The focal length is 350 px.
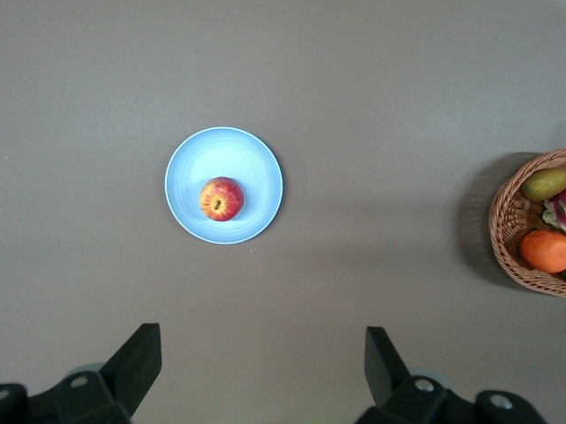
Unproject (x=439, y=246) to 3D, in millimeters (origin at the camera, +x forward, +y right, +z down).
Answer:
(636, 288, 64)

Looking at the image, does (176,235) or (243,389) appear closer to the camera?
(176,235)

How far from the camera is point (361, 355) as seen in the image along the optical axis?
2.182 feet

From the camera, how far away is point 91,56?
58.4cm

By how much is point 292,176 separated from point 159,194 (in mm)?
240

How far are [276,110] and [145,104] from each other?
8.83 inches

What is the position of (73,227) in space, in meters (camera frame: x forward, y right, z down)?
(0.627, -0.380, 0.028)

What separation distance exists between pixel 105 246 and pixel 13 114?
0.271m

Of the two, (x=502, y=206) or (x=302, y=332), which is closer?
(x=502, y=206)

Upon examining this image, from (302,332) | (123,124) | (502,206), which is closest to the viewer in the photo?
(502,206)

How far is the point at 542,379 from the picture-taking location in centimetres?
67.3

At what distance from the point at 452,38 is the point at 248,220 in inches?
18.29

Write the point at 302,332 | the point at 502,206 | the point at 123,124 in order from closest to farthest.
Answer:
the point at 502,206 → the point at 123,124 → the point at 302,332

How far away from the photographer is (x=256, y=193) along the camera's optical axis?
1.996 feet

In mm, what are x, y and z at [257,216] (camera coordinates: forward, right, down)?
(610, -44, 8)

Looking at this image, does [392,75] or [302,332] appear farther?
[302,332]

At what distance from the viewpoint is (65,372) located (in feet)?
2.195

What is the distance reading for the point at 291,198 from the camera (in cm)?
62.0

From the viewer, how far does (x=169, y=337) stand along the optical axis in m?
0.659

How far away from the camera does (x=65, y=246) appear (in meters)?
0.631

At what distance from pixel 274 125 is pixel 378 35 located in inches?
9.07

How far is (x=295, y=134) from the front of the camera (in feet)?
1.982

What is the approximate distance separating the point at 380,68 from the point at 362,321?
1.498 ft
